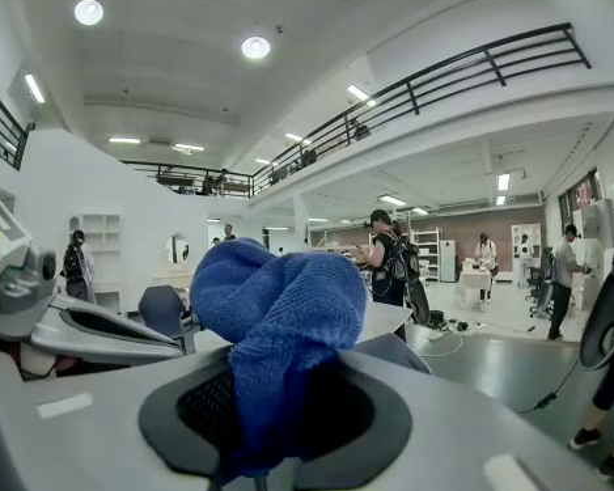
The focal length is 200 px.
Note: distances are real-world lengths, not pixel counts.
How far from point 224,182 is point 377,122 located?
485.9 centimetres

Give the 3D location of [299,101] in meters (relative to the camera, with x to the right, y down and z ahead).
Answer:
(-0.116, -3.517, 4.222)

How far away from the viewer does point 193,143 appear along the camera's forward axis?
6602mm

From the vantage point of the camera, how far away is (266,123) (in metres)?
5.280

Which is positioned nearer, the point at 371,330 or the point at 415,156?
the point at 371,330

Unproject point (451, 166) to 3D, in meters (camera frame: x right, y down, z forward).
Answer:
(2.725, -1.469, 3.206)

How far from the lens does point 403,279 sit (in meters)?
1.673

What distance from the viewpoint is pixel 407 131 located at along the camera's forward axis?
2.308 m

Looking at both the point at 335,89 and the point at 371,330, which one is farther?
the point at 335,89

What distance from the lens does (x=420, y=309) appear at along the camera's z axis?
67.13 inches

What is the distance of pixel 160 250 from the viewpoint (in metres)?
3.028

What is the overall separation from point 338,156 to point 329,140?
0.718 m

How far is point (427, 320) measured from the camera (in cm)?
169.9

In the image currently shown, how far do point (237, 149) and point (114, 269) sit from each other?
6.120 m

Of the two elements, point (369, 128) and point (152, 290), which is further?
point (369, 128)

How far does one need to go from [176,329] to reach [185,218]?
2.625m

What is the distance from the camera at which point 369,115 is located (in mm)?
3008
